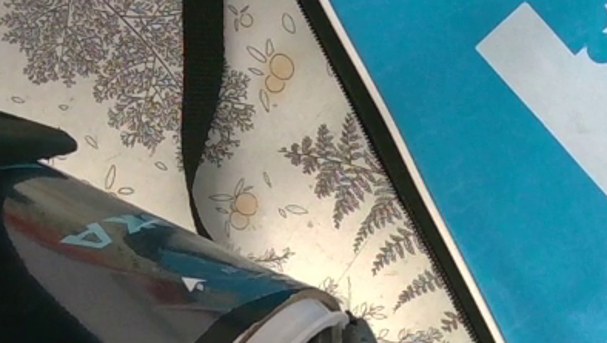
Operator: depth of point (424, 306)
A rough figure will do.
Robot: It's about 279 millimeters away.
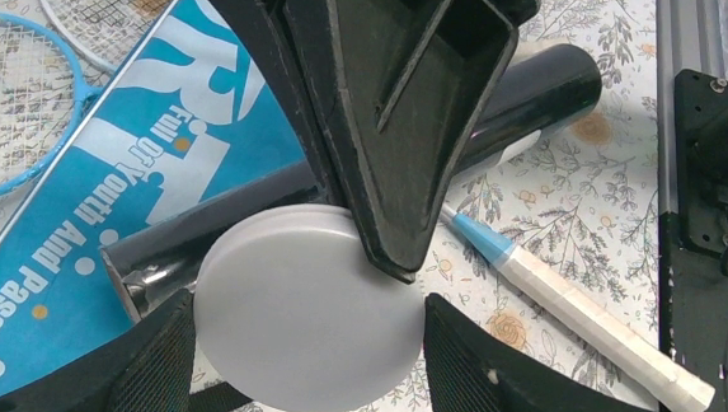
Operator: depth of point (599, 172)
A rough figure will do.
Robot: It's about 486 millimeters away.
